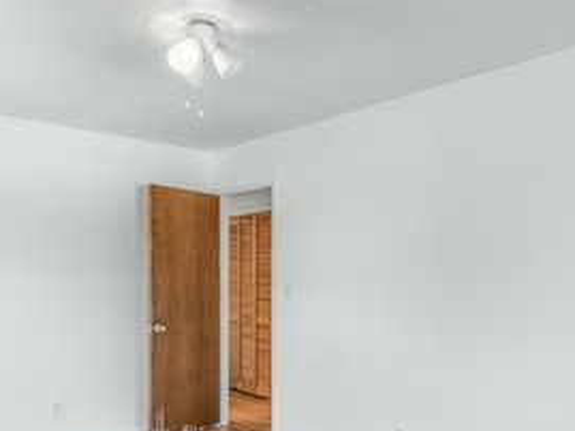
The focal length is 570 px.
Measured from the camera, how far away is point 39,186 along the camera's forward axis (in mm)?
4430

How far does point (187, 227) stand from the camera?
16.2ft

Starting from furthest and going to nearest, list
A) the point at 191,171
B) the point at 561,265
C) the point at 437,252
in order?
the point at 191,171
the point at 437,252
the point at 561,265

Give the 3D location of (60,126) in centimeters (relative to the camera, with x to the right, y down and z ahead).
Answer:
(-174, -64, 458)

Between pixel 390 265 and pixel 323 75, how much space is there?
1.26 m

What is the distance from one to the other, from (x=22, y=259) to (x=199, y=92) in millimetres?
1874

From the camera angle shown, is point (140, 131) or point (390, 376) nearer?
point (390, 376)

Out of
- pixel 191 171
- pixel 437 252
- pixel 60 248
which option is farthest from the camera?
pixel 191 171

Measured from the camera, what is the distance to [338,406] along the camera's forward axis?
13.0 feet

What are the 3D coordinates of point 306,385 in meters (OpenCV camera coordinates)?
(0.15, 1.32, 4.24)

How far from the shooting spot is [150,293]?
4.61m

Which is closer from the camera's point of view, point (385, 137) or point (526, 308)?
point (526, 308)

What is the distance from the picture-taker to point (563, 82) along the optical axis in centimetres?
297

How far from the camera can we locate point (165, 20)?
8.60 feet

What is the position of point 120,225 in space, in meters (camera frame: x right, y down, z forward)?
(-1.38, 0.11, 4.81)

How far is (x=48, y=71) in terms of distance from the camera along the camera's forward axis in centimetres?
342

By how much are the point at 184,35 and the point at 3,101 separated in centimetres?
192

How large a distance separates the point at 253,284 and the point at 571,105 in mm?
4507

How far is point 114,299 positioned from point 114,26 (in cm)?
254

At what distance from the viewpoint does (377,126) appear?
3.92 meters

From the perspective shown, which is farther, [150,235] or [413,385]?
[150,235]

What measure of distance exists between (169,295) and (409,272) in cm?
212

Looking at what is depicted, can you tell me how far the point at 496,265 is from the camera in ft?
10.2
